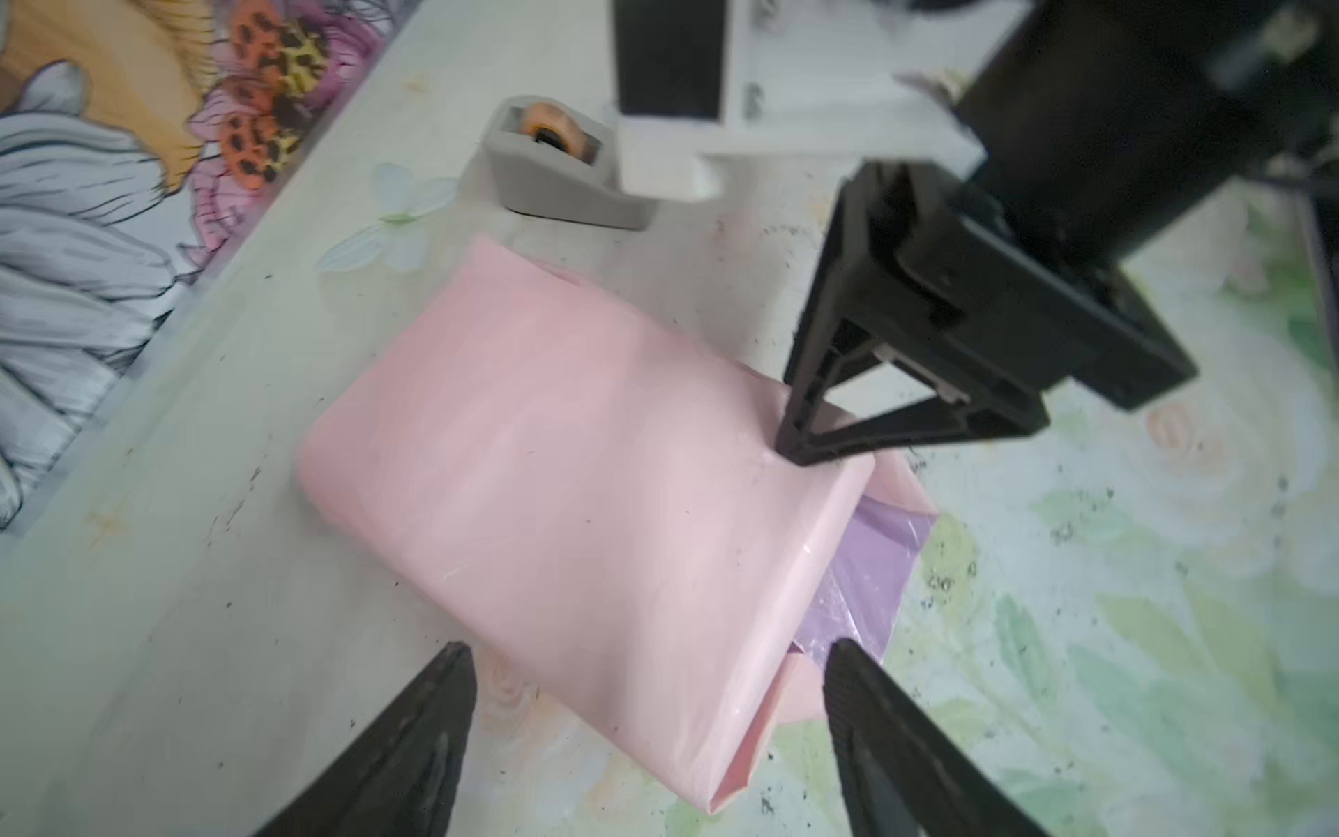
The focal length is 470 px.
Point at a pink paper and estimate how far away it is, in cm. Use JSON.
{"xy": [546, 460], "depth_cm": 19.2}
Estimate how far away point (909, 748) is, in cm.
6.7
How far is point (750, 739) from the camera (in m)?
0.163
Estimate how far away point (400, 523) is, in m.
0.187
